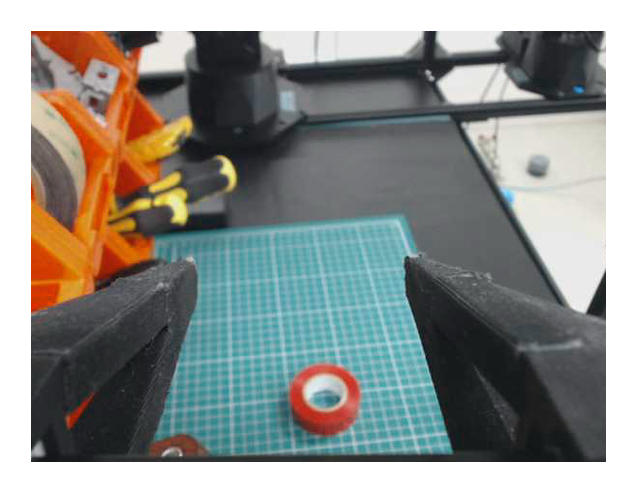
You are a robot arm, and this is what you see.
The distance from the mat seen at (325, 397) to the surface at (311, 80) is 622 mm.
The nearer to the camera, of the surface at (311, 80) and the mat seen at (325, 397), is the mat seen at (325, 397).
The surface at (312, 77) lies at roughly 1009 mm from the camera.
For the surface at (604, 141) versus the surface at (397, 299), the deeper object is the surface at (604, 141).
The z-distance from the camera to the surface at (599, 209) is 2080 mm.
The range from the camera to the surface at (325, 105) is 946 mm.
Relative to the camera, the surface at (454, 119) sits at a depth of 919 mm.
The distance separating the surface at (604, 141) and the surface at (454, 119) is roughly 1762 mm.
